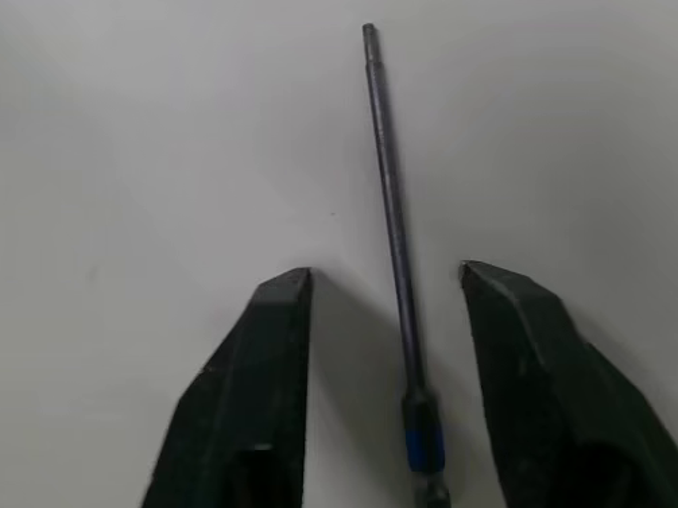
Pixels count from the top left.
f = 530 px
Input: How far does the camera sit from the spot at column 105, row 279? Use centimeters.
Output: 11.7 centimeters
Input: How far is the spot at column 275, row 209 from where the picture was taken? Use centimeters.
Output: 11.4 centimeters
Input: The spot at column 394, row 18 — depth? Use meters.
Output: 0.110 meters
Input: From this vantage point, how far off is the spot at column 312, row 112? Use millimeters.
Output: 112 millimeters
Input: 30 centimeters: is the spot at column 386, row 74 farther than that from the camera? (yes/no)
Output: no
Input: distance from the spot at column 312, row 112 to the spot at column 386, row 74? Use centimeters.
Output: 1.8 centimeters
